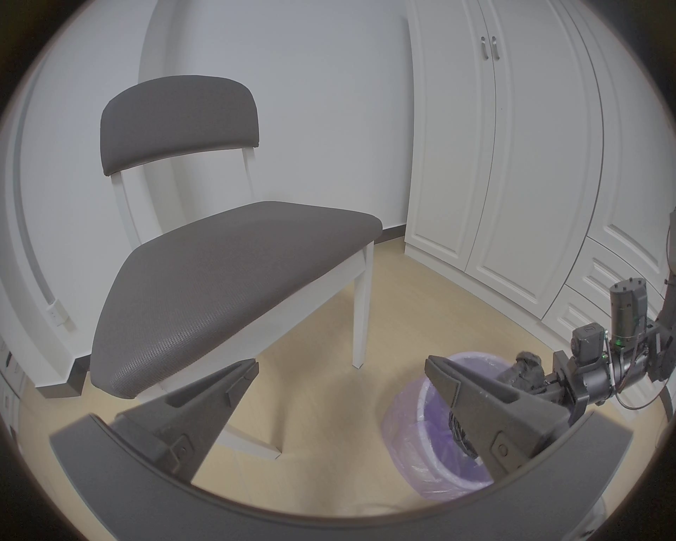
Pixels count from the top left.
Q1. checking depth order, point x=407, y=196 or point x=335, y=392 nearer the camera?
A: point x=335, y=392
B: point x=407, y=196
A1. A

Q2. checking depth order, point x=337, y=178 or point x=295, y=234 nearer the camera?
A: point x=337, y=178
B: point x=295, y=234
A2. B

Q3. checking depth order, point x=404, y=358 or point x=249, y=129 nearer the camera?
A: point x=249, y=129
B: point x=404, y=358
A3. A

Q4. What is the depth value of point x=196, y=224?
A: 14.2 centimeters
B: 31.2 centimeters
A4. B

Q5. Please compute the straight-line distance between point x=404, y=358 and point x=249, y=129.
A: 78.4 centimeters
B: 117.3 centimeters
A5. A

